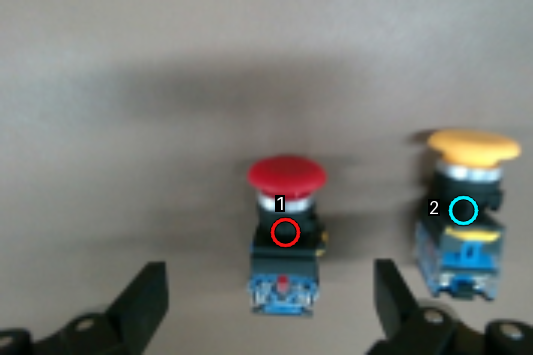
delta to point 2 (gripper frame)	Right 89 mm, up 27 mm, forward 0 mm.
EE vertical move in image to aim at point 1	Up.
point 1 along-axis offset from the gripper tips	10 mm.
